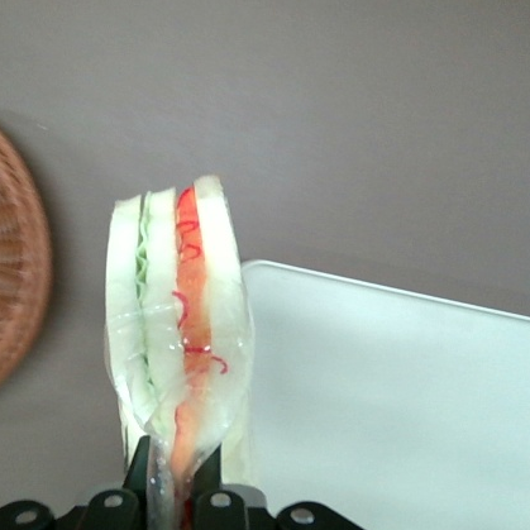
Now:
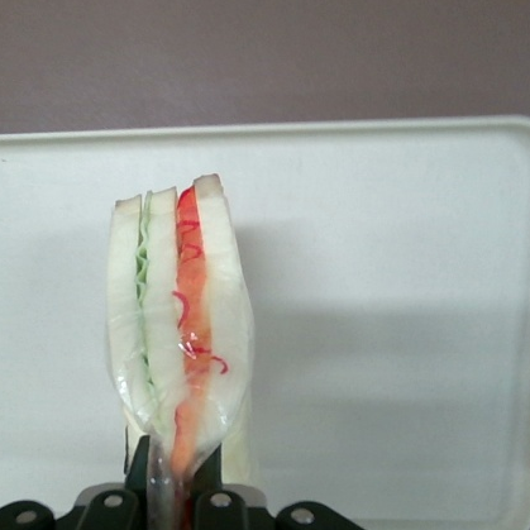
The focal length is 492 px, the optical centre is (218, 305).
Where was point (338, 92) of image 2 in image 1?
[505, 290]
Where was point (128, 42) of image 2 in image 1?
[388, 227]
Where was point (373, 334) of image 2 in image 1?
[485, 436]
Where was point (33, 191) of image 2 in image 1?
[299, 301]
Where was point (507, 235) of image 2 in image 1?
out of view
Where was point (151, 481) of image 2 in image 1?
on the gripper
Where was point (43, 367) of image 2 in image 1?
[268, 412]
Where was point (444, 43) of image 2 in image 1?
out of view
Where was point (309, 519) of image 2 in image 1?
on the gripper
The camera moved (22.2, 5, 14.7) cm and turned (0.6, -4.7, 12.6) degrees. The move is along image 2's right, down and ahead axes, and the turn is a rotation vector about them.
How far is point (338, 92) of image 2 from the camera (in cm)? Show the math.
In image 1: (505, 290)
Lens distortion: small
Without the rotation = (505, 290) rotated by (-0.6, 4.7, -12.6) degrees = (551, 224)
Shift in x = 551 - 338 = 213 px
Pixels from centre = 551 - 218 = 333 px
Depth = (focal length * move right - pixels from centre * move ahead) / shift = (492 * 22.2 - 333 * 14.7) / 213 = (10922.4 - 4895.1) / 213 = 6027.3 / 213 = 28.3 cm
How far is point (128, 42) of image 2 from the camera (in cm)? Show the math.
In image 1: (388, 227)
Lens distortion: small
Without the rotation = (388, 227) rotated by (-0.6, 4.7, -12.6) degrees = (412, 189)
Shift in x = 412 - 128 = 284 px
Pixels from centre = 412 - 218 = 194 px
Depth = (focal length * move right - pixels from centre * move ahead) / shift = (492 * 22.2 - 194 * 14.7) / 284 = (10922.4 - 2851.8) / 284 = 8070.6 / 284 = 28.4 cm
